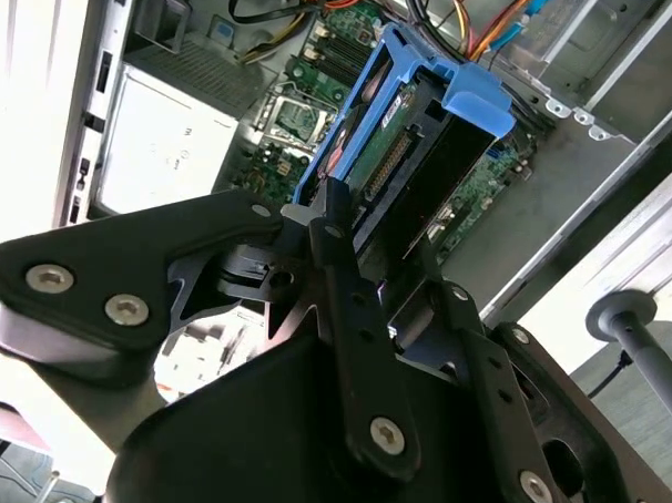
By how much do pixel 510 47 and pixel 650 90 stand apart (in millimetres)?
104

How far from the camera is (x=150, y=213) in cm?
9.1

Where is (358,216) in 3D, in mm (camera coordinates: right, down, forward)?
(7, -11, 137)

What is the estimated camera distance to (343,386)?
69 mm

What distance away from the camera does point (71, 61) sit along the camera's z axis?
0.865ft

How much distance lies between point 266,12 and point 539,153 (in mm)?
282

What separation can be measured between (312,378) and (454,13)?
40.3cm

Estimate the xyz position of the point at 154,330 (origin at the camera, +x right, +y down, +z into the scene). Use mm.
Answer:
(-28, 12, 68)

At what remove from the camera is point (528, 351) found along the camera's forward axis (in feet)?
0.360

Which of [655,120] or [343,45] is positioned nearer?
[655,120]

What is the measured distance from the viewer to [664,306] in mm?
538

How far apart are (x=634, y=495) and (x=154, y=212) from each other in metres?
0.107

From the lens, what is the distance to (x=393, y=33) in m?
0.167

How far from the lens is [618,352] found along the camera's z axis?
169.6 cm

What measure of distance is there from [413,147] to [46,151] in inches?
11.06

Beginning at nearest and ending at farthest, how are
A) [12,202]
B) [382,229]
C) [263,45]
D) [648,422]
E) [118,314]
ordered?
1. [118,314]
2. [382,229]
3. [12,202]
4. [263,45]
5. [648,422]

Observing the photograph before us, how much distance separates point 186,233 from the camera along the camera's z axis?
90mm

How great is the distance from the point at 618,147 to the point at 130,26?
0.328 metres

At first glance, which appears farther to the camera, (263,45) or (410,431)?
(263,45)

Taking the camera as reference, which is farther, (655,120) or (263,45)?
(263,45)

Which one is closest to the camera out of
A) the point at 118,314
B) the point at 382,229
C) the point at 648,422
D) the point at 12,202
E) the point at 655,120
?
the point at 118,314

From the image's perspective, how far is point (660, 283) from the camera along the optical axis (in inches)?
20.61

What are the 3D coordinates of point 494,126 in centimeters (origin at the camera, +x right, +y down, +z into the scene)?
(4.3, -3.4, 12.0)
